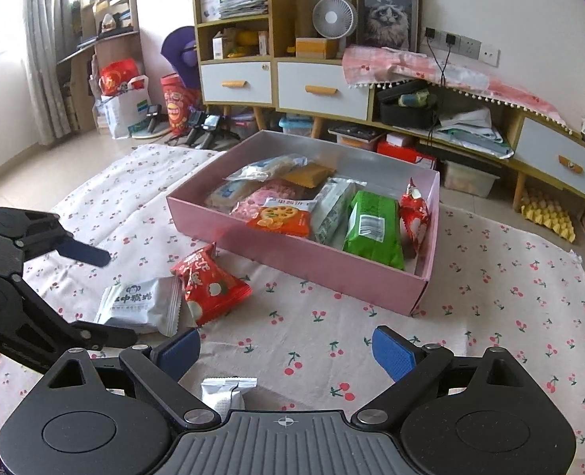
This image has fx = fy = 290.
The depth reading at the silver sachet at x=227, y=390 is 0.170 meters.
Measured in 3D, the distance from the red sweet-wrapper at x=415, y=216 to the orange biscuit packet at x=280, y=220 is 0.133 meters.
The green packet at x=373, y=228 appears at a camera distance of 0.238 meters.
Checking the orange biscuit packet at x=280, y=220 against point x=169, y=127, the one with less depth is the orange biscuit packet at x=280, y=220.
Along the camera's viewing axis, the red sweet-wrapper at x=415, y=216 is 0.273 meters out.
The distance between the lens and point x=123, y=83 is 1.375 meters.
